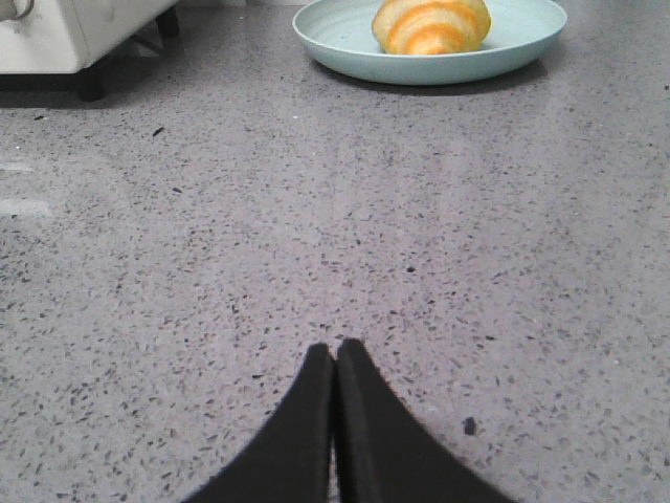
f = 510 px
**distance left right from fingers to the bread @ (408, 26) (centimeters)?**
5.1 centimeters right

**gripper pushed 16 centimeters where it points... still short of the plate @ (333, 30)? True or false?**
true

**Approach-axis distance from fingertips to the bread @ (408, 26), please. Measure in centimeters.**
28.2 centimeters

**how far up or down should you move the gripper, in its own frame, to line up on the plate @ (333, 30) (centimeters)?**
8.4 centimeters up

